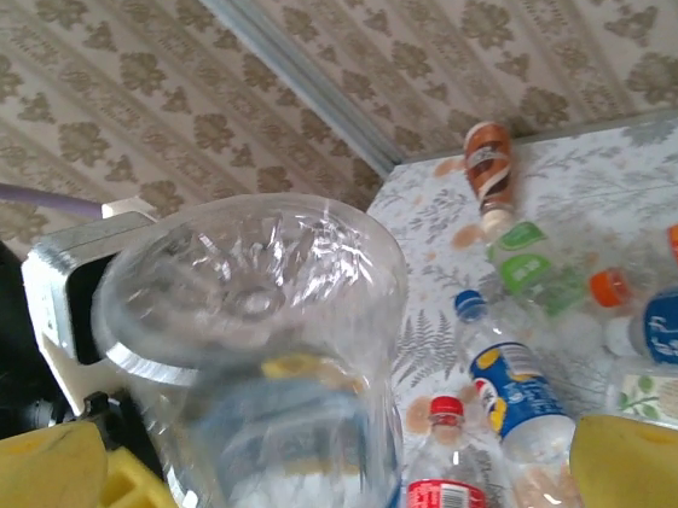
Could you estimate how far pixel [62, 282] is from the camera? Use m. 0.139 meters.
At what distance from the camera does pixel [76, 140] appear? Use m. 0.683 meters.
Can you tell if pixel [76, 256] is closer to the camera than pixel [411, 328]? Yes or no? Yes.
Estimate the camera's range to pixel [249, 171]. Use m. 0.814 meters.
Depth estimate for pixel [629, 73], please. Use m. 0.507 meters.
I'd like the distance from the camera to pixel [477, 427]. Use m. 0.430 meters.
